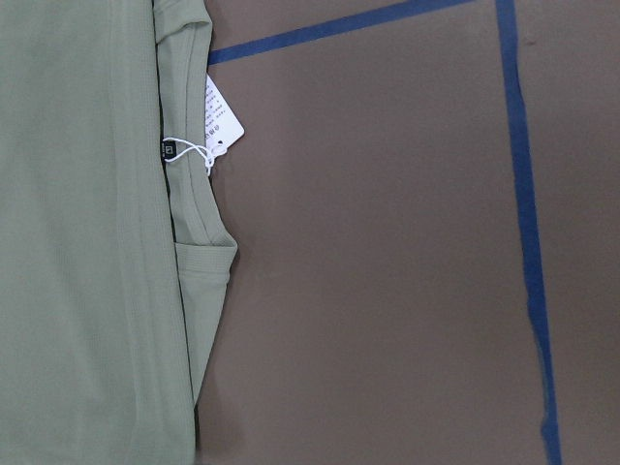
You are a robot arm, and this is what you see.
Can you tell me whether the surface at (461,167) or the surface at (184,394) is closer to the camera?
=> the surface at (461,167)
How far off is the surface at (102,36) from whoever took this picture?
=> 34.8 cm
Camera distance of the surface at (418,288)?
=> 27.4 cm
